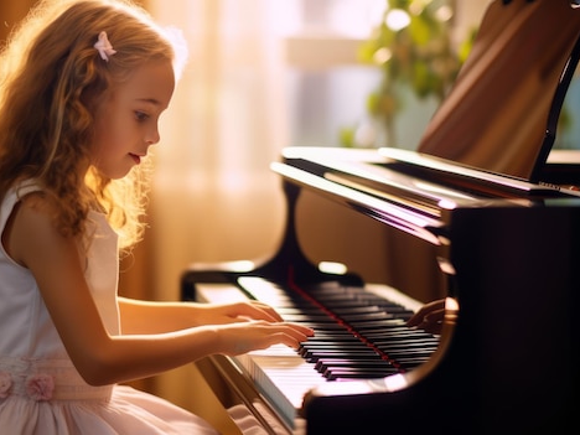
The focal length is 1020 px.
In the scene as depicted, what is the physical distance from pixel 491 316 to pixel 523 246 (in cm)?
10

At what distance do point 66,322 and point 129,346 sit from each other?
111mm

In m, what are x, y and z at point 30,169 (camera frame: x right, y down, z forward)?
(-0.44, -0.08, 1.73)

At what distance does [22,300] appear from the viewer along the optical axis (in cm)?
170

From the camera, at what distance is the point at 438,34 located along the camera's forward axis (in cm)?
337

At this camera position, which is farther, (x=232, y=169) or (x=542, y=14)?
(x=232, y=169)

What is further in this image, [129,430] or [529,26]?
[529,26]

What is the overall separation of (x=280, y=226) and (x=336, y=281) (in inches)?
40.1

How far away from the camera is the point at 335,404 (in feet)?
4.31

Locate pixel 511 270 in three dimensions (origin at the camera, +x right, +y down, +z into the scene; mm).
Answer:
(292, 70, 1348)

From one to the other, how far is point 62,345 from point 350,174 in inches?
25.8

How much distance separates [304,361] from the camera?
5.52 ft

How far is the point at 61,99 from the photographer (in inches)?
67.9

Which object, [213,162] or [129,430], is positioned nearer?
[129,430]

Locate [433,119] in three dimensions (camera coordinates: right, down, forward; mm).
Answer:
(332, -227, 2368)

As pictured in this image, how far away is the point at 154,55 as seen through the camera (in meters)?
1.79

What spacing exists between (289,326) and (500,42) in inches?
34.5

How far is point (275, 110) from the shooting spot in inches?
129

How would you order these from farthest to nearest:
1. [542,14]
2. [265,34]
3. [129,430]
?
1. [265,34]
2. [542,14]
3. [129,430]

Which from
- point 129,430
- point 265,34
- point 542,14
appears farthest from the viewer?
point 265,34

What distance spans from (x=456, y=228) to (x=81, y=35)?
0.80 meters

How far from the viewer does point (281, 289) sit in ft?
7.57

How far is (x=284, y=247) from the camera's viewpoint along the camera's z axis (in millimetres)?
2409
